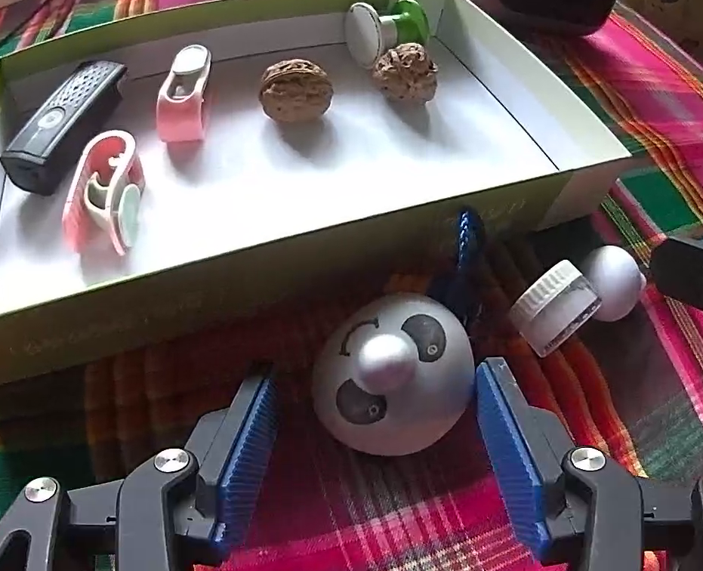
The spot at (216, 350) and the spot at (192, 501): which is further from the camera?
=> spot at (216, 350)
What distance separates the spot at (670, 294) from the camera in cm? Number only.
=> 11.4
distance camera the spot at (310, 380)
(in cm) Number only.
=> 13.1
Nearer to camera: the spot at (292, 335), or the spot at (141, 91)?
=> spot at (292, 335)
From the camera, how far is the spot at (609, 214) in cm? Number only.
=> 18.1
